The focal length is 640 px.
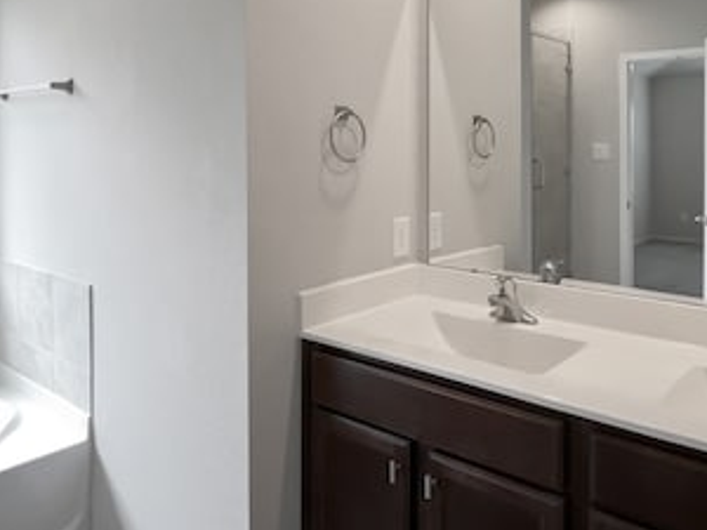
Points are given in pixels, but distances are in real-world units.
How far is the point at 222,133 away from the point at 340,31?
47 centimetres

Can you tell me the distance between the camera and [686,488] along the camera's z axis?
114 cm

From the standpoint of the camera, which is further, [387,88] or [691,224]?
[387,88]

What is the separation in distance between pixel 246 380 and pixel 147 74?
0.95 metres

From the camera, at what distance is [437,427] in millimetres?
1509

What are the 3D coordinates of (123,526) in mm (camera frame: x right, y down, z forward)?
(-746, 844, 2217)

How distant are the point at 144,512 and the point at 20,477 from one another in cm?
42

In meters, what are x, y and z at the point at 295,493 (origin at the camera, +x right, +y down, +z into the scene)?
(-0.15, 0.62, 1.85)

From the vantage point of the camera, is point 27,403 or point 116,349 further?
point 27,403

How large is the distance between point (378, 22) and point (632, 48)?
2.44 feet

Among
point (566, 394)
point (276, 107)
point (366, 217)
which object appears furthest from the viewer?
point (366, 217)

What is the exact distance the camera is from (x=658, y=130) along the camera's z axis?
1.70m

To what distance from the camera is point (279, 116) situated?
1.66 m

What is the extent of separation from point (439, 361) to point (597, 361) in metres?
0.38

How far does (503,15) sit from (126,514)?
2016mm

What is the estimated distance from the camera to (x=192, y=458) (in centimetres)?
190

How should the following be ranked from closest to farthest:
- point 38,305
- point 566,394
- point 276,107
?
1. point 566,394
2. point 276,107
3. point 38,305

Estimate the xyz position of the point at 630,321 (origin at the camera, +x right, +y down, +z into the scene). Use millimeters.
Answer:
(758, 146, 1738)

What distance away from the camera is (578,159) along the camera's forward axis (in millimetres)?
1892

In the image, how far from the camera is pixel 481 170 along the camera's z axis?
2052 mm

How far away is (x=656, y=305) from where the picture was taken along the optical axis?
5.55 feet

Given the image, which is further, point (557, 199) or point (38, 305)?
point (38, 305)

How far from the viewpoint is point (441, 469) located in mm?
1516
